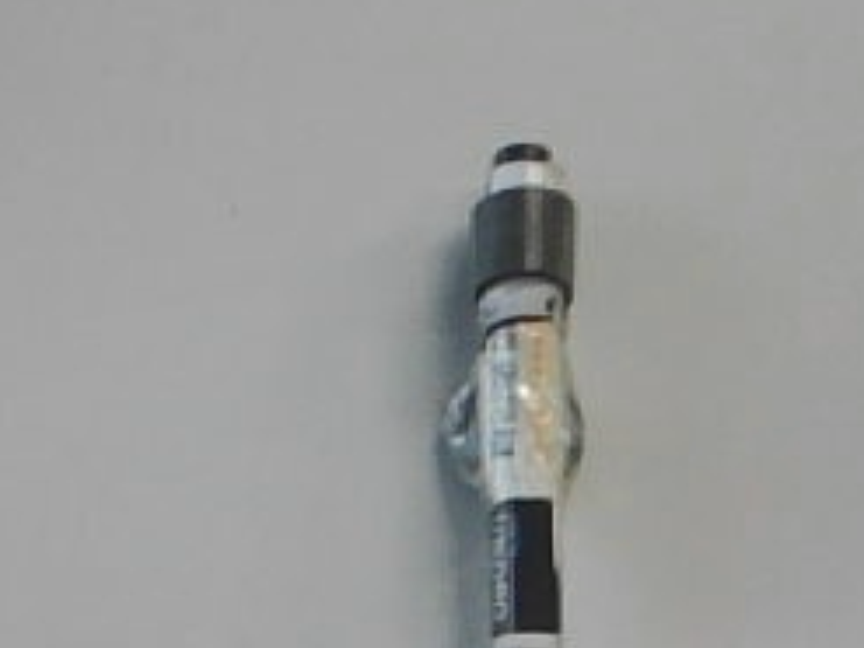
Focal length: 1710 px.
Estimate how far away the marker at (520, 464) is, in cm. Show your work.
Physical span ≈ 2.4 cm
Edge pixels: (466, 464), (578, 464)
Apparent span = 578 - 466 = 112 px
Distance from the camera = focal length × physical span / apparent span = 1710 × 2.4 / 112 = 36.6 cm
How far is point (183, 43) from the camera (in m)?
0.398
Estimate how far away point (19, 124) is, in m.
0.394
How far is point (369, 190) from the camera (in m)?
0.393
